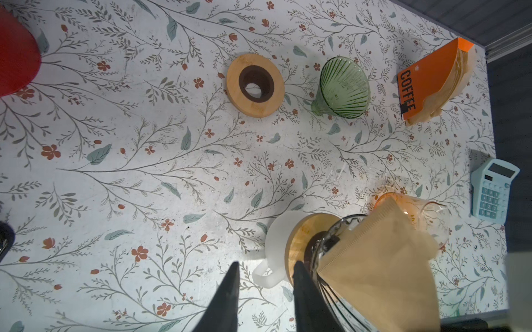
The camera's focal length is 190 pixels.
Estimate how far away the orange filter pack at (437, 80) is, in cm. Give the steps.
Actual span: about 9.7 cm
Opposite edges: (423, 57), (449, 99)
Span in pixels = sqrt((449 - 423)^2 + (99 - 57)^2) = 49 px
Depth = focal length * actual span / span in pixels = 190 * 9.7 / 49 = 37.6 cm
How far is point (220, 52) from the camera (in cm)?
32.2
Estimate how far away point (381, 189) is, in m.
0.396
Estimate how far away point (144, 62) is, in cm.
28.3
